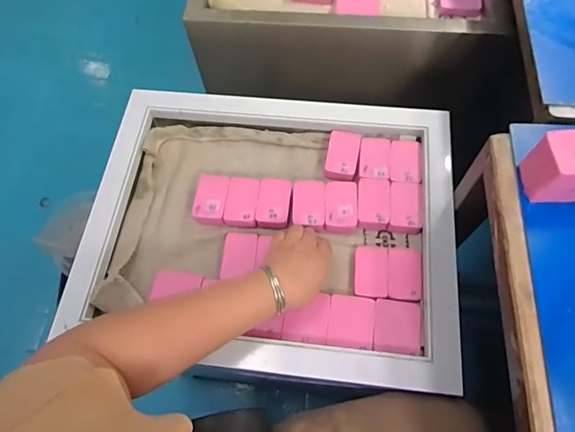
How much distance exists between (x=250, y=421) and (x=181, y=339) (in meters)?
0.190

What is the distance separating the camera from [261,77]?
3.015 ft

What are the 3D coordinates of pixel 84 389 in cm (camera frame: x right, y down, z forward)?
(-13.5, 11.5, 27.7)

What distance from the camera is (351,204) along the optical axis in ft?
1.967

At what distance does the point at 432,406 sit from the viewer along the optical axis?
496 mm

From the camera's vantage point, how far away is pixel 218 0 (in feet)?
2.285

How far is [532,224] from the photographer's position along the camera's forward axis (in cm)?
40.0

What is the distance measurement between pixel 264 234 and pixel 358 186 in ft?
0.506

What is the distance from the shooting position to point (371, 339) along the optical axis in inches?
20.76

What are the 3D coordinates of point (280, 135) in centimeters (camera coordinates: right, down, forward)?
(-1.2, -13.1, 67.6)

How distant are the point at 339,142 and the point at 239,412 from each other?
0.403m

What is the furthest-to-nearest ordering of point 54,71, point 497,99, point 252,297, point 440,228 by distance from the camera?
point 54,71 > point 497,99 > point 440,228 > point 252,297

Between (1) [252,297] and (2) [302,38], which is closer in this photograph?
(1) [252,297]

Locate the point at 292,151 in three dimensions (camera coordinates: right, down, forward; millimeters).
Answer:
(8, -103, 666)

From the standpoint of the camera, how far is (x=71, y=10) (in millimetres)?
1591

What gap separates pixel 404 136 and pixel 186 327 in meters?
0.430

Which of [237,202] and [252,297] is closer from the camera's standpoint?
[252,297]

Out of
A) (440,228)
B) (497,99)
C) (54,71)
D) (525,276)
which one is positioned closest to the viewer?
(525,276)

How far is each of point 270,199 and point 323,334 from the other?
7.97 inches

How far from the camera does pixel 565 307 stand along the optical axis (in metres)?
0.367

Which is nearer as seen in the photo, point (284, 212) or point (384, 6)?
point (284, 212)

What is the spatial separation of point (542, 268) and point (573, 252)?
30 millimetres

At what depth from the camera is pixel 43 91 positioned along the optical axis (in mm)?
1500
